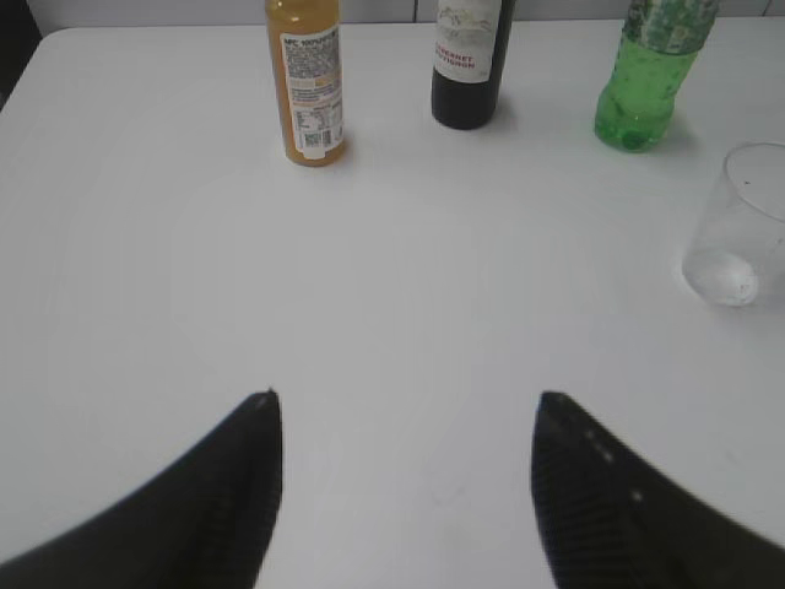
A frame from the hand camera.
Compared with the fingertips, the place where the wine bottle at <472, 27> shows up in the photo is higher.
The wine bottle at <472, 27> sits 0.413 m from the gripper's fingertips.
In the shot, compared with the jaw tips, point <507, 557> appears lower.
